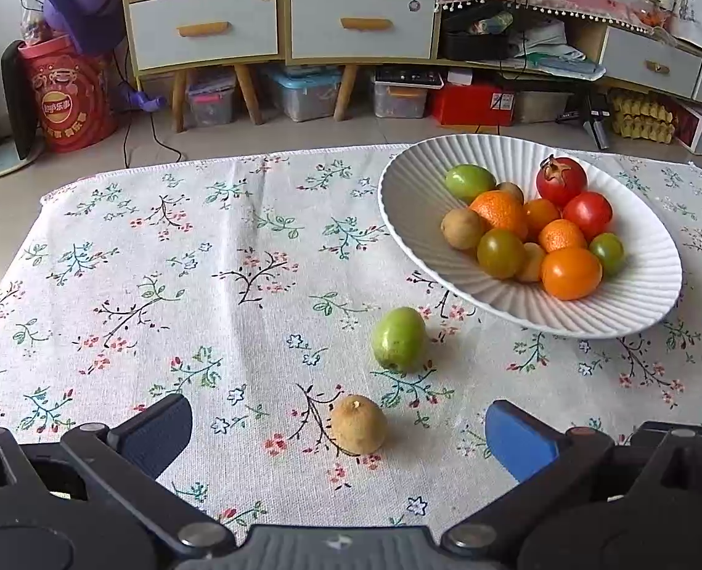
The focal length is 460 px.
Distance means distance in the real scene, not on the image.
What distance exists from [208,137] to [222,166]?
0.839 meters

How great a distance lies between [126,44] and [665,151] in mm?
1749

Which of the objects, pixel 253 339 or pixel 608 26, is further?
pixel 608 26

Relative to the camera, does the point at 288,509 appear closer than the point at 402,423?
Yes

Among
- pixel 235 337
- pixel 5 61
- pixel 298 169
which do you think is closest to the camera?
pixel 235 337

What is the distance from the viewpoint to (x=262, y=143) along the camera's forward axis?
1096 millimetres

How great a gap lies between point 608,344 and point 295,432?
7.57 inches

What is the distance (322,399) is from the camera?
22.2cm

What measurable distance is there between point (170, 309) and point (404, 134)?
1.019 m

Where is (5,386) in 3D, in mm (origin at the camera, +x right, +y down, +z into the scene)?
(-203, 59, 209)

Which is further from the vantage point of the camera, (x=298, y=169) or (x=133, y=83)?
(x=133, y=83)

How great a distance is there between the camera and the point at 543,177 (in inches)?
11.69

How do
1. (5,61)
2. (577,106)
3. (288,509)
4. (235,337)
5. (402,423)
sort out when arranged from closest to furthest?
1. (288,509)
2. (402,423)
3. (235,337)
4. (5,61)
5. (577,106)

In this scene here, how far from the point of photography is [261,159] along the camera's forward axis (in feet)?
1.251

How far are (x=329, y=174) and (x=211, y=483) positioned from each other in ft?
0.859

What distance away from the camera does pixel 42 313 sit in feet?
0.827

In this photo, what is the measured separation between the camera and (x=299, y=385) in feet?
0.746

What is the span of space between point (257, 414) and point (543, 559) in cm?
18.0

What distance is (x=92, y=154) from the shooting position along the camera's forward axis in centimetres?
106.5

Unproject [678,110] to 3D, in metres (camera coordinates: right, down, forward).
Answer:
(1.225, -0.655, 1.300)

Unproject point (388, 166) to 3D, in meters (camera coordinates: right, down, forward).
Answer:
(0.025, -0.078, 0.295)

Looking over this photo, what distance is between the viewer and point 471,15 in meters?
0.994

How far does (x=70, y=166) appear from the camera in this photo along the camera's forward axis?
1.026 meters
